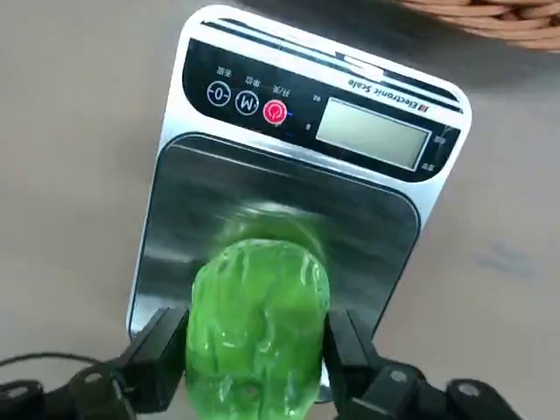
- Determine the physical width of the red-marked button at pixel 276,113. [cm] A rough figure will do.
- I'd say 1 cm.
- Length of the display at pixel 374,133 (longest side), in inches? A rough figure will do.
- Looks like 2 in.
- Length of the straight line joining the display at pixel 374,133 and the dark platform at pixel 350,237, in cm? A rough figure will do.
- 6 cm
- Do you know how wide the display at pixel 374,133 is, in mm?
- Best guess: 21 mm.
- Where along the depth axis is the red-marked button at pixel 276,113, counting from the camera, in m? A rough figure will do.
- 0.17 m from the camera.
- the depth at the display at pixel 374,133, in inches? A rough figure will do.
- Its depth is about 7 in.
